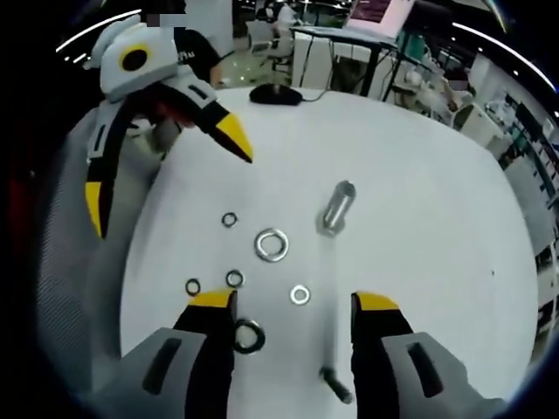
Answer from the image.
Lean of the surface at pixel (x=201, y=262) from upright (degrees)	90°
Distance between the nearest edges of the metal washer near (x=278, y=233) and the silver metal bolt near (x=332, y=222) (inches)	1.3 inches
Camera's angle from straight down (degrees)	31°
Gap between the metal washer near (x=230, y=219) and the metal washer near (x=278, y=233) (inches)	1.1 inches
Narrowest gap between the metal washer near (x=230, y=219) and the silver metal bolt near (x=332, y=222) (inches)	3.4 inches
